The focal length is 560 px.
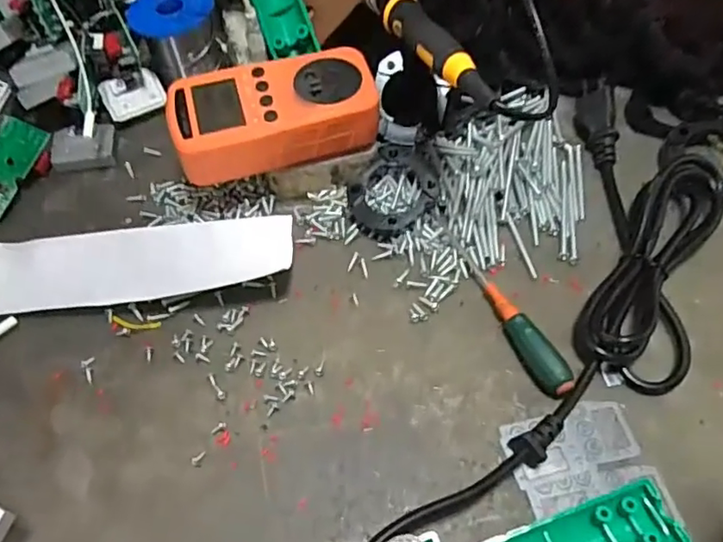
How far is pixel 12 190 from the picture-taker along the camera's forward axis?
0.383 meters

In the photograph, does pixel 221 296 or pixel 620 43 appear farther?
pixel 620 43

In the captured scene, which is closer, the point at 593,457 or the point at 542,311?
the point at 593,457

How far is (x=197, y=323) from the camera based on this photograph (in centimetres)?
33.7

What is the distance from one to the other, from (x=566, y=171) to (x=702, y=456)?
0.197 metres

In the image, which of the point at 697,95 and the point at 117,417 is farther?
the point at 697,95

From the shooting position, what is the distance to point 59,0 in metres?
0.399

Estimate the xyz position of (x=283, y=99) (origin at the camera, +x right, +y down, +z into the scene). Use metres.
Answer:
(-0.049, -0.102, 0.350)

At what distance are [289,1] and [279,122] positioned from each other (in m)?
0.121

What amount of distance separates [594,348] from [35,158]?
0.390 metres

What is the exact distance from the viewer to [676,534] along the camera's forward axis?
0.816 feet

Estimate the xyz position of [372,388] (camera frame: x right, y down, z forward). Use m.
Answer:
(0.005, 0.068, 0.318)

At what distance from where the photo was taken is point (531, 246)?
374 millimetres

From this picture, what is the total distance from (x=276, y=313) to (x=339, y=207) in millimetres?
88

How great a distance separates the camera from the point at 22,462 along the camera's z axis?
28.5 centimetres

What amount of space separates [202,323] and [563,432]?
0.216m

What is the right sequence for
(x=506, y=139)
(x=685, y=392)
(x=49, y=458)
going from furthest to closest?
1. (x=506, y=139)
2. (x=685, y=392)
3. (x=49, y=458)

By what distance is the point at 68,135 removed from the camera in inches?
15.90

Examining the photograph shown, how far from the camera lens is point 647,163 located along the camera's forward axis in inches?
16.11

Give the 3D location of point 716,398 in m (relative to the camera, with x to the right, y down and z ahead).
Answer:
(0.192, 0.071, 0.317)

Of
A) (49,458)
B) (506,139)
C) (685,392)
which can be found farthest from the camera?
(506,139)

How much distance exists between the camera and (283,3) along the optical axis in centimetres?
41.1

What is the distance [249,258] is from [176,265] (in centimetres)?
4.6
